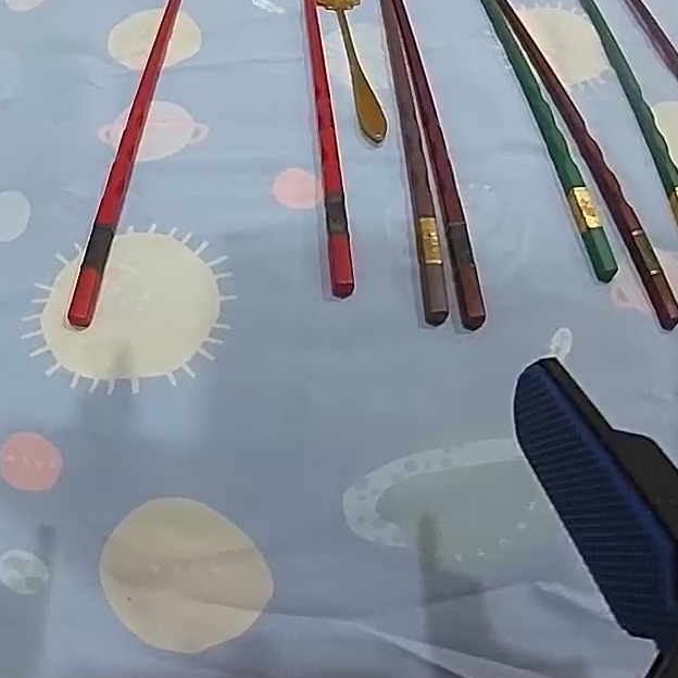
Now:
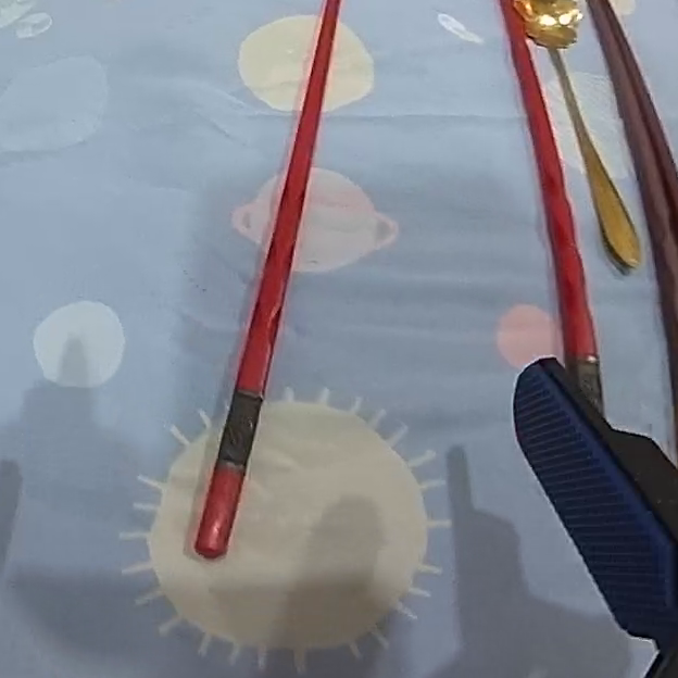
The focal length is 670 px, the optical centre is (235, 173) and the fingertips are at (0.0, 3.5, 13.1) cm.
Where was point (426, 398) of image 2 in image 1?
[221, 225]
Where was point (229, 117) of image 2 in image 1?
[101, 77]
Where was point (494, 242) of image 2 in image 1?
[278, 134]
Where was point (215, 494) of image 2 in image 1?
[82, 284]
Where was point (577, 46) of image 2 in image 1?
[361, 6]
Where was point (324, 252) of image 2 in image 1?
[157, 148]
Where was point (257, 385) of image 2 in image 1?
[109, 222]
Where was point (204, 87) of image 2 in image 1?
[86, 60]
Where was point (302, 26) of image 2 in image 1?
[154, 15]
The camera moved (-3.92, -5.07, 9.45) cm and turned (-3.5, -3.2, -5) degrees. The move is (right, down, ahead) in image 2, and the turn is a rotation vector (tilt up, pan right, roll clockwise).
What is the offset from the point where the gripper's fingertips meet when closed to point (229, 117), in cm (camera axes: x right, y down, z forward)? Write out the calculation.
Match in image 1: (101, 77)
Lens distortion: small
With the camera's turn undone = (101, 77) rotated by (3.5, 3.2, 5) degrees = (149, 26)
Shift in y = 26 − 117 = -91 px
Pixels from centre = 26 − 173 = -147 px
Depth = (focal length × move down − pixels from centre × move ahead) ÷ shift = (670 × (-5.07) − (-147) × 9.45) ÷ (-91) = (-3396.9 − (-1389.15)) ÷ (-91) = -2007.75 ÷ (-91) = 22.1 cm
Right of the camera = (x − centre x) × depth ÷ focal length = (229 − 235) × 22.1 ÷ 670 = -0.2 cm
Down from the camera = (y − centre y) × depth ÷ focal length = (117 − 173) × 22.1 ÷ 670 = -1.8 cm
From the fingertips = (right, down, depth) − fingertips = (-0.2, -1.8, 22.1) − (0.0, 3.5, 13.1) = (-0.2, -5.3, 9.0) cm
Is that point where the fingertips would close? no
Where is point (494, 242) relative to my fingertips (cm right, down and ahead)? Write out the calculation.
Match in image 1: (278, 134)
Lens distortion: too large to triangulate
Depth by eye ≈ 17.8 cm
Right of the camera ≈ 7.3 cm
Down from the camera ≈ 2.0 cm
From the fingertips = (right, down, depth) − fingertips = (7.3, 2.0, 17.8) − (0.0, 3.5, 13.1) = (7.3, -1.5, 4.7) cm
Is that point where the fingertips would close? no
